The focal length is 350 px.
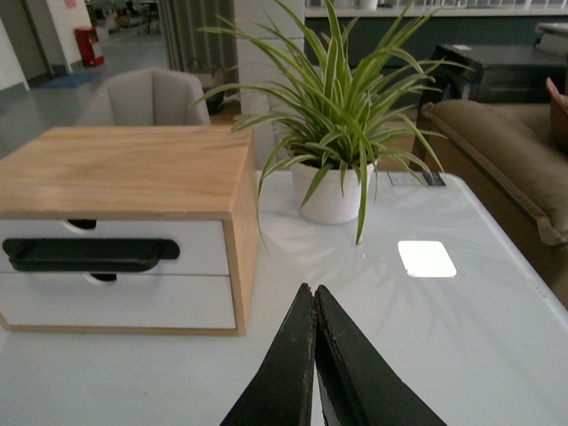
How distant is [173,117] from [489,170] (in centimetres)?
110.6

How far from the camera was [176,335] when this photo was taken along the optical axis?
0.491m

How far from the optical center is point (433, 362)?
464 millimetres

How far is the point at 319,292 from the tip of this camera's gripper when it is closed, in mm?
7

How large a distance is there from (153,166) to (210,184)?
99 mm

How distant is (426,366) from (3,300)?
55.8 centimetres

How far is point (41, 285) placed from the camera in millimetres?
438

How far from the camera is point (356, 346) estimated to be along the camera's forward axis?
0.074 meters

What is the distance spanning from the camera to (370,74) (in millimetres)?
548

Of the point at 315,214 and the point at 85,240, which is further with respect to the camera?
the point at 315,214

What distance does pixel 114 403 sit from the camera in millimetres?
417

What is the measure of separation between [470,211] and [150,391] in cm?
70.9

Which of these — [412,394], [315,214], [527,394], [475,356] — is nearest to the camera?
[412,394]

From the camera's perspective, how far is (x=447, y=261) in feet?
2.080

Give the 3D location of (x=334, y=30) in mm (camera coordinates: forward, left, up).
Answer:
(541, -77, 287)

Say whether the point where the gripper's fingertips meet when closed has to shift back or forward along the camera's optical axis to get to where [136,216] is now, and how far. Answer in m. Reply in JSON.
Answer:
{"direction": "forward", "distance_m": 0.276}

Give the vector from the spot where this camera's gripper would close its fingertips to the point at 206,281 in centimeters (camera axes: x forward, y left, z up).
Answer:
(32.7, 10.2, -5.6)

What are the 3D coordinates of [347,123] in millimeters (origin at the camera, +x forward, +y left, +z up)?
(591, -106, 156)

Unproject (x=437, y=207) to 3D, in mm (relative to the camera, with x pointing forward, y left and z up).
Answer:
(788, -344, 22)

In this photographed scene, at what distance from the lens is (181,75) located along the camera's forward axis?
3.795ft

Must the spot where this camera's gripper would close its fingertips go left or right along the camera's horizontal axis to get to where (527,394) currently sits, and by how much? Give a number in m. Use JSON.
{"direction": "right", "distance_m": 0.290}

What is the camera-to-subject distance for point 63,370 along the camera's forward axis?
0.449m

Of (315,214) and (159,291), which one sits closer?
(159,291)

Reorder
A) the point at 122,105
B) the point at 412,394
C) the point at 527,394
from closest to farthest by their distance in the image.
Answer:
the point at 412,394 → the point at 527,394 → the point at 122,105

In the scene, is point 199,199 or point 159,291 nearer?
point 199,199

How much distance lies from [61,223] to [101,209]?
54mm

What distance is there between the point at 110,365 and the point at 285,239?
1.170 ft
